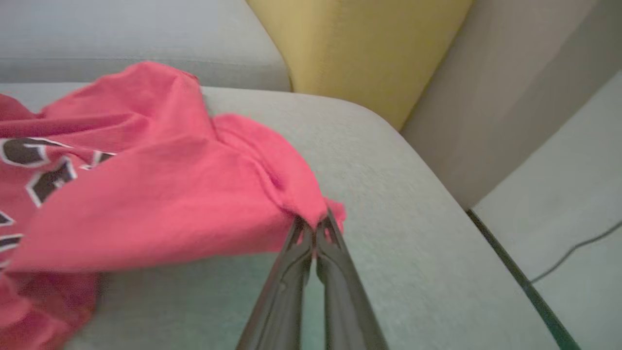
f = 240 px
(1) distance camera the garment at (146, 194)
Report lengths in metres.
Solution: 0.111 metres
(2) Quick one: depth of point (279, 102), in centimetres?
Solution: 34.6 centimetres
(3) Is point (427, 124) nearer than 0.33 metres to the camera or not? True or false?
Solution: false
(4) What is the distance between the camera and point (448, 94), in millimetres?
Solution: 552 millimetres
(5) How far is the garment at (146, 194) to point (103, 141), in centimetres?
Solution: 12.3 centimetres
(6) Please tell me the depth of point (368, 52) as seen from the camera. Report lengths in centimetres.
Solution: 46.8 centimetres
